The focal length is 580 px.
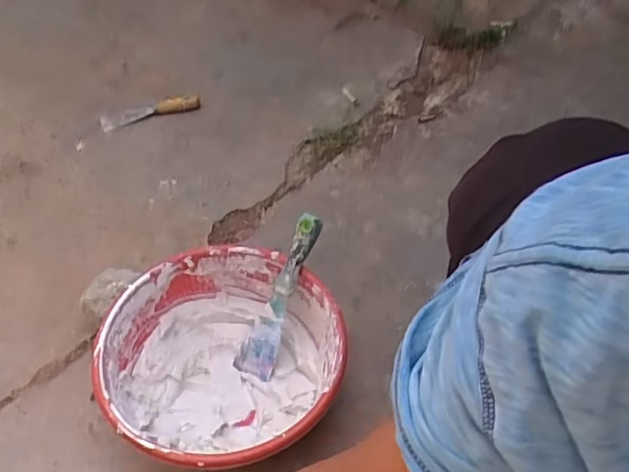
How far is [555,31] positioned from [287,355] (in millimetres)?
997

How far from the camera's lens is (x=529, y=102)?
3.611 feet

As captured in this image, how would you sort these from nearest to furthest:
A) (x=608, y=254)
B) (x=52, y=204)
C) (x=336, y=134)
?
(x=608, y=254) < (x=52, y=204) < (x=336, y=134)

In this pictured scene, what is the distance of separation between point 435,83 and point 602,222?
96.5cm

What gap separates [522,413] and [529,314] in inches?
1.78

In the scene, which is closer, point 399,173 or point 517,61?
point 399,173

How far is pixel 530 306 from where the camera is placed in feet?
0.77

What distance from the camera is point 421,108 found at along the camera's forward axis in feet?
3.50

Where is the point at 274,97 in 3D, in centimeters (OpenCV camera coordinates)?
(-7.5, -26.1, 108.2)

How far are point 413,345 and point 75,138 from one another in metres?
0.78

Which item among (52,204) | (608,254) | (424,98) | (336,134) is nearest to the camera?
(608,254)

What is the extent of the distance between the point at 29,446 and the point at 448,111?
830 mm

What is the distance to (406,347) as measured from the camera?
32.7 cm

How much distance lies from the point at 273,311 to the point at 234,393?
4.12 inches

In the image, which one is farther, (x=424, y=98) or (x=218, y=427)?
(x=424, y=98)

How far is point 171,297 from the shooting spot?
2.318 ft

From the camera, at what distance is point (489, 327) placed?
25.3cm

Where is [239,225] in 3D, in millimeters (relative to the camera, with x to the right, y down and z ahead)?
(-111, -16, 852)

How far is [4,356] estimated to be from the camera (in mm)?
696

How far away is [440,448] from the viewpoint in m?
0.30

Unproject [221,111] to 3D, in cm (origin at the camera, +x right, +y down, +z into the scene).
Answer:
(-16.5, -21.9, 101.6)

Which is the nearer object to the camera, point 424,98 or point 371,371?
point 371,371

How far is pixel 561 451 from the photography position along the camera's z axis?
0.26 m
